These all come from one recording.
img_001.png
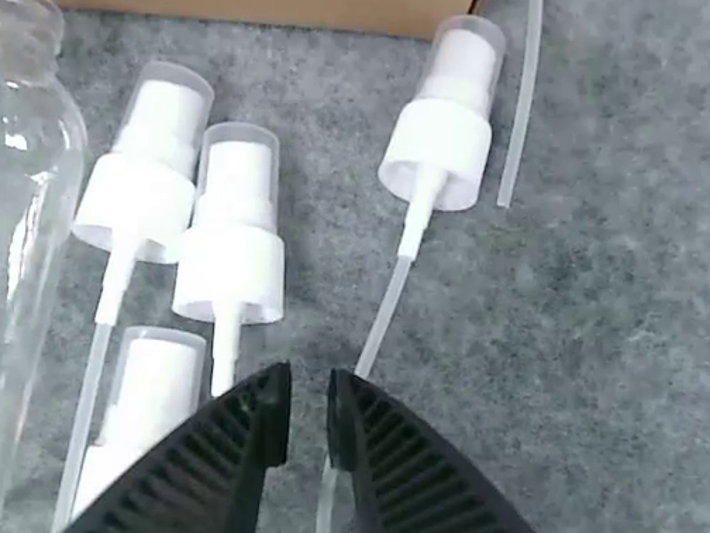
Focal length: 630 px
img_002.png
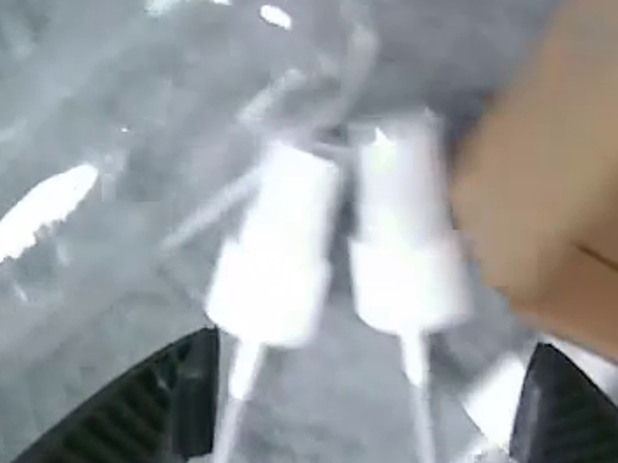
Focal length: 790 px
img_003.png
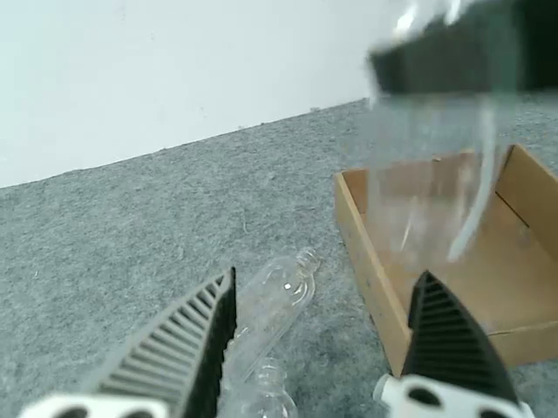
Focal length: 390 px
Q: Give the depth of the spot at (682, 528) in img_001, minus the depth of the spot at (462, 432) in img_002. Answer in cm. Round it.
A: -5 centimetres
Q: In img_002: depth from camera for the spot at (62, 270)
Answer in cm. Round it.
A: 18 centimetres
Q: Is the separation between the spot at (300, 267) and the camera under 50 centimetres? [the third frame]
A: Yes
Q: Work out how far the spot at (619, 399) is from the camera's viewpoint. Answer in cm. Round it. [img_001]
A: 15 centimetres
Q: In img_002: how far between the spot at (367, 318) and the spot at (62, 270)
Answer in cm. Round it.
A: 7 centimetres
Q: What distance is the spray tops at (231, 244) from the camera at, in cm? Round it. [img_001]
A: 13 centimetres
